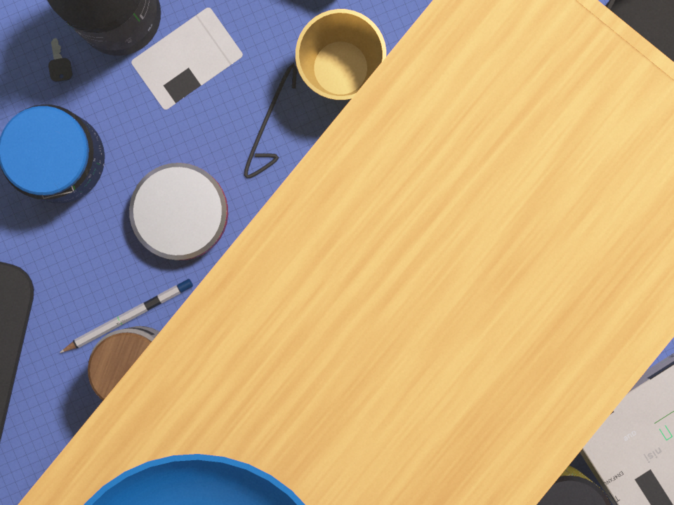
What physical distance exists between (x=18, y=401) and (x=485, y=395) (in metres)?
0.771

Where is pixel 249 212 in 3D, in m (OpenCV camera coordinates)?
(-0.078, -0.036, 1.597)

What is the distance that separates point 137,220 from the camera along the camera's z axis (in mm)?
1562

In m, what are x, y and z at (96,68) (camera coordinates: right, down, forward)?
(-0.214, -0.164, 1.599)

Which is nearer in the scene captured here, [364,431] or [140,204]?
[364,431]

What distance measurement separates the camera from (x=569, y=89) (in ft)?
3.010

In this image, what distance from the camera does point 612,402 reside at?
3.003ft

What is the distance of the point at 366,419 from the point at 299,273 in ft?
0.270

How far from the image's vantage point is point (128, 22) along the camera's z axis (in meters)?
1.460

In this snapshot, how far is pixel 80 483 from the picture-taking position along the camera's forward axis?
915mm

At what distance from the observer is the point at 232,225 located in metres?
1.597

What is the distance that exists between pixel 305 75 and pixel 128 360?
279 millimetres

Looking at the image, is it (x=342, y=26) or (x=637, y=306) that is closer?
(x=637, y=306)

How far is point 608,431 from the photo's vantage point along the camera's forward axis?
1.534 m

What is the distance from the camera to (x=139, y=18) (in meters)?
1.484

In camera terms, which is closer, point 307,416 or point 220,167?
point 307,416

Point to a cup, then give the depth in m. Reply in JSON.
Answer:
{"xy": [339, 52], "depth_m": 1.595}

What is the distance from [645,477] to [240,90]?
49.0 centimetres
